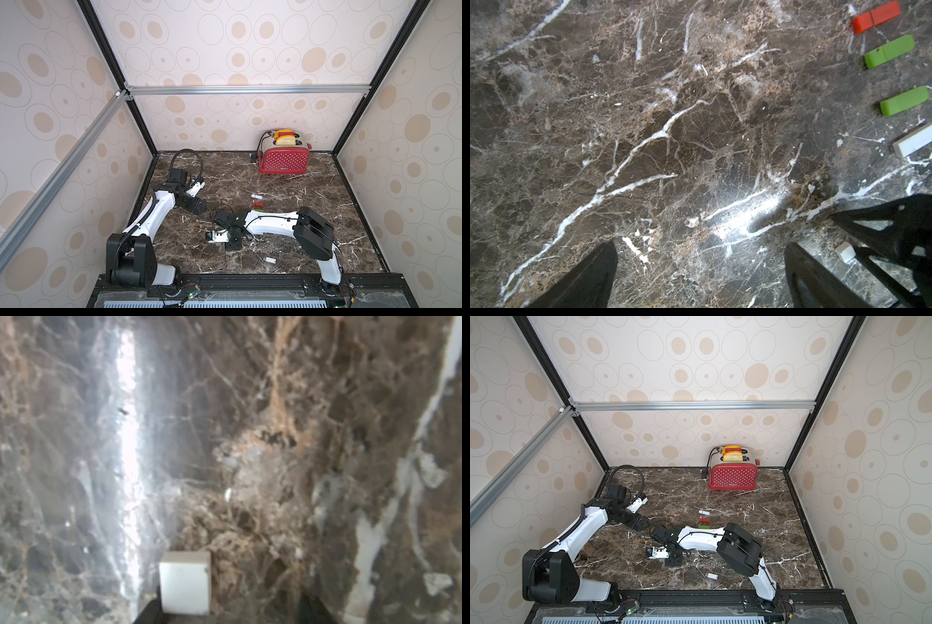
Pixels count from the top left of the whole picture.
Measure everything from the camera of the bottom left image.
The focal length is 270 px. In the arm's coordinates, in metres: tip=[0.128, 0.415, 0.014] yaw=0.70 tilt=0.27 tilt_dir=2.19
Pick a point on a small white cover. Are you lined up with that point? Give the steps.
Small white cover: pixel (184, 582)
Spot straight below the gripper: (235, 607)
Gap right in the picture ≈ -0.018 m
Gap up in the picture ≈ 0.011 m
Picture right, in the arm's axes = (cos(yaw), sin(yaw)) = (cos(0.70), sin(0.70)) = (0.765, 0.644)
Picture up, in the arm's axes = (-sin(yaw), cos(yaw)) = (-0.644, 0.765)
Move = gap right × picture right + gap up × picture up = -0.018 × (0.765, 0.644) + 0.011 × (-0.644, 0.765) = (-0.021, -0.003) m
Goal = tip + move = (0.128, 0.415) + (-0.021, -0.003) = (0.107, 0.412) m
Length of the move = √((-0.021)² + (-0.003)²) = 0.021 m
Lined up (within 0.02 m)? 0.021 ≥ 0.02, so no
